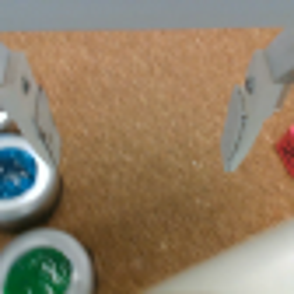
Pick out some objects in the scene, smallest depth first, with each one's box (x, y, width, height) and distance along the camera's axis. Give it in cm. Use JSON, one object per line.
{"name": "white plastic object", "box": [0, 228, 94, 66], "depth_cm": 24.3}
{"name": "white plastic object", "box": [144, 220, 150, 74], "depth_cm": 27.8}

